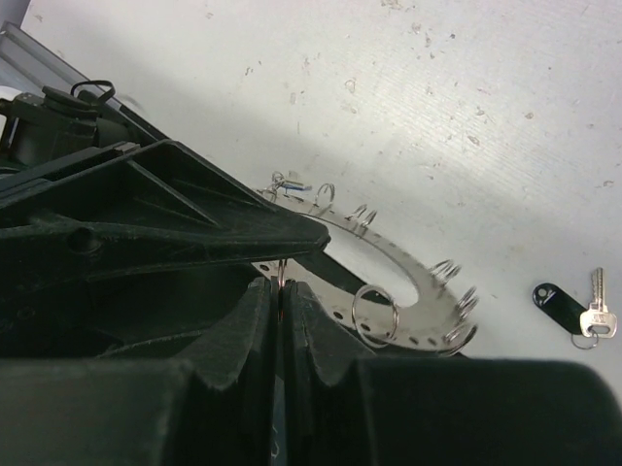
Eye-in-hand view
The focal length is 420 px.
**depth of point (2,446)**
29 millimetres.

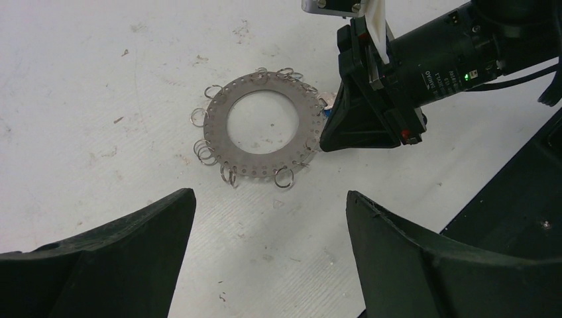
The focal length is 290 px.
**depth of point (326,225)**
322 millimetres.

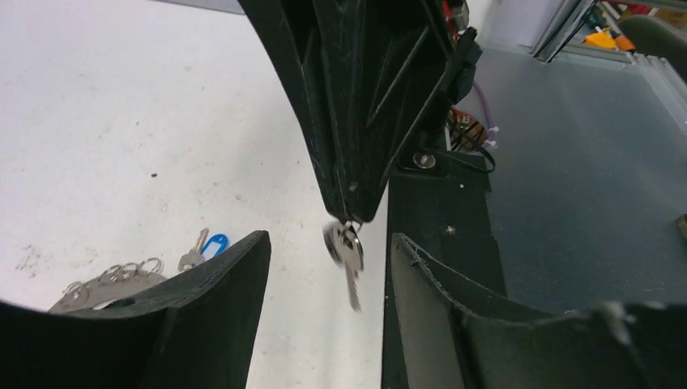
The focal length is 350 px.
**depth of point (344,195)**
137 millimetres.

